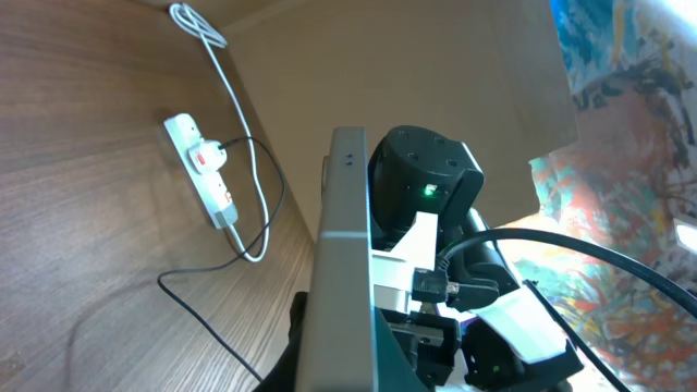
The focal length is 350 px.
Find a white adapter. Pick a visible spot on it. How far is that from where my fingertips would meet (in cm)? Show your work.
Where the fingertips would meet: pixel (345, 321), depth: about 9.5 cm
White adapter: pixel (202, 156), depth: about 57.0 cm
Forward = object depth - fingertip depth = 57.0 - 9.5 = 47.5 cm
Right of the fingertips: about -23.8 cm
Down from the fingertips: about -10.0 cm
Straight-line distance = sqrt(forward^2 + right^2 + down^2) = sqrt(47.5^2 + (-23.8)^2 + (-10.0)^2) = 54.1 cm
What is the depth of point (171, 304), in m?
0.463
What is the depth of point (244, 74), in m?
0.934
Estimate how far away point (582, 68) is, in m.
2.192
